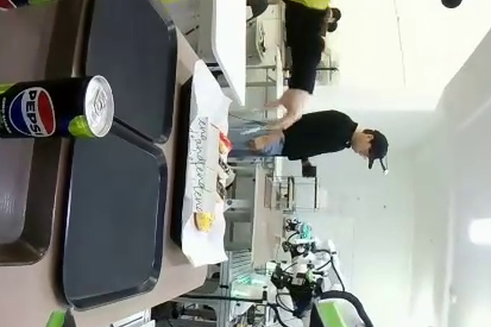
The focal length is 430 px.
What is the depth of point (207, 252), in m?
1.006
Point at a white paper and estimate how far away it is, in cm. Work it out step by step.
Location: (202, 247)
Edges: (203, 264), (209, 72)
Apparent span = √((209 - 203)² + (264 - 72)²) = 192 px
Actual span ≈ 46.4 cm
Depth = focal length · actual span / apparent span = 430 · 46.4 / 192 = 103.9 cm
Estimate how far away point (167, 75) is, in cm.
82.8
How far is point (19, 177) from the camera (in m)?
0.422
